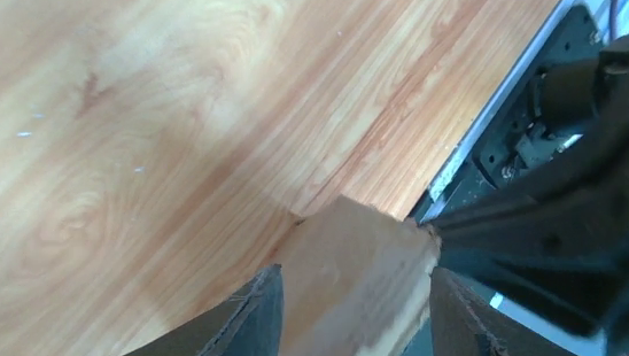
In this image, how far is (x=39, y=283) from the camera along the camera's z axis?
0.842 ft

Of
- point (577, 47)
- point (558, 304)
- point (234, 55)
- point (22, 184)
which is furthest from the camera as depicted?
point (577, 47)

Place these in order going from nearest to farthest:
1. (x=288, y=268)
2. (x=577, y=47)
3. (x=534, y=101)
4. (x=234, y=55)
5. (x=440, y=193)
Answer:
(x=288, y=268), (x=234, y=55), (x=440, y=193), (x=534, y=101), (x=577, y=47)

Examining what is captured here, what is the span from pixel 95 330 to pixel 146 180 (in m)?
0.08

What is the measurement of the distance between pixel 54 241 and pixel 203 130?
97 millimetres

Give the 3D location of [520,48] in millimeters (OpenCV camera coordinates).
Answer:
(179, -112, 424)

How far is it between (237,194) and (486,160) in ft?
0.68

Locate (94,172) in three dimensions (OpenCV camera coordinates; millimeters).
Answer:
(-113, -2, 268)

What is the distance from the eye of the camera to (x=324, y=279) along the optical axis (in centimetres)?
20.1

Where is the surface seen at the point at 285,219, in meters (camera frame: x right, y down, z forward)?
(-0.018, 0.027, 0.321)

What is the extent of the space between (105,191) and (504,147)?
0.30m

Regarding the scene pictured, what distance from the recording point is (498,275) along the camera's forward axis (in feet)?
0.59

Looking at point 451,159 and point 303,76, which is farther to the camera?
point 451,159

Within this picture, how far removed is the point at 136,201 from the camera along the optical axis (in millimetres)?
278

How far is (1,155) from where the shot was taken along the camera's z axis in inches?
9.81

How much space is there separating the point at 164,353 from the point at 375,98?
0.953 feet

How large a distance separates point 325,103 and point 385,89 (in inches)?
1.99

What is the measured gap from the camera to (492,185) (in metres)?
0.40

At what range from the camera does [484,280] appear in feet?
0.62

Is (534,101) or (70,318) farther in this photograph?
(534,101)

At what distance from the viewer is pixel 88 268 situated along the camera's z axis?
267 millimetres

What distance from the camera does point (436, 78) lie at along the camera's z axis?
0.38 metres

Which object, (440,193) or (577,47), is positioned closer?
(440,193)
